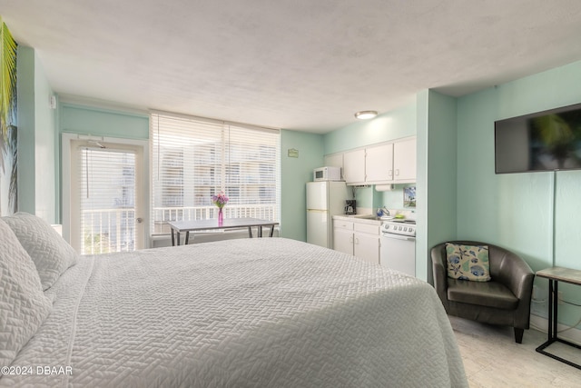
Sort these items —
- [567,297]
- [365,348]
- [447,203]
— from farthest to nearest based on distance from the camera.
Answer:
[447,203] > [567,297] > [365,348]

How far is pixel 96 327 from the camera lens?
33.1 inches

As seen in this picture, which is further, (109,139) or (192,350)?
(109,139)

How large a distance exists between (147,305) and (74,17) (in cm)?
207

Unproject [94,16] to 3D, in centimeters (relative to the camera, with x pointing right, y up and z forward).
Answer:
(-136, 123, 176)

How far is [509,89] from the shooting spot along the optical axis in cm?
279

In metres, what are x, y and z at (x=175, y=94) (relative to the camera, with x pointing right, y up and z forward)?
(-1.43, 1.24, 3.17)

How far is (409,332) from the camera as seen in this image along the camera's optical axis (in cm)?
117

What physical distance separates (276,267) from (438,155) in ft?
8.61

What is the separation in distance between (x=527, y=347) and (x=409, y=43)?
279 centimetres

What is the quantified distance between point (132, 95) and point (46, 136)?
1.01 metres

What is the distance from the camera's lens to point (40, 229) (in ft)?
4.36

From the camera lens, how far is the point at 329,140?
207 inches

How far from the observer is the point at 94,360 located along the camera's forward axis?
69 cm

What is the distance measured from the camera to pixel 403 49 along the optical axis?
215 centimetres

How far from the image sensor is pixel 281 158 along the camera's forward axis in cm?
486

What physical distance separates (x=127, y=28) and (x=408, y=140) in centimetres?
339

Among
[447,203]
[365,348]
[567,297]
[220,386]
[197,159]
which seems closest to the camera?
[220,386]

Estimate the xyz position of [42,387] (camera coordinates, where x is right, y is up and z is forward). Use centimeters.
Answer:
(-58, -45, 59)

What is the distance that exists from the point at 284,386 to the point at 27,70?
3097 mm

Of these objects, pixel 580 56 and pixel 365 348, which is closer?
pixel 365 348

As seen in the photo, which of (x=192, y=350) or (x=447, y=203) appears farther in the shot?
(x=447, y=203)

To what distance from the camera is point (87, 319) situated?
0.89 m
